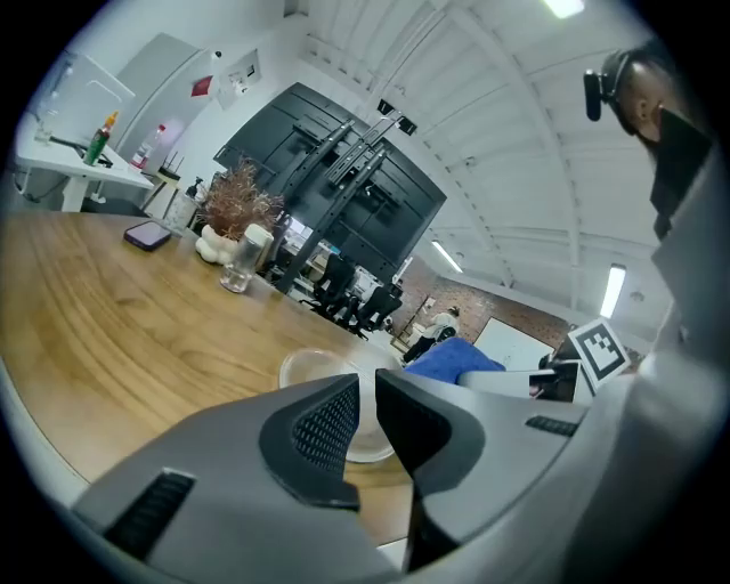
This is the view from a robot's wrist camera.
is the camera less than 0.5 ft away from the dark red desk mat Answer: The camera can't see the dark red desk mat from here.
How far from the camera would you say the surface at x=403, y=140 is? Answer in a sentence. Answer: The depth is 6.5 ft.
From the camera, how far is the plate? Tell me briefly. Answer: About 1.0 ft from the camera.
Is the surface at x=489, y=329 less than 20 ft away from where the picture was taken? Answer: yes
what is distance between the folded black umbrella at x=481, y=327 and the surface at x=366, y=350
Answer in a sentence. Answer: I don't see a folded black umbrella.
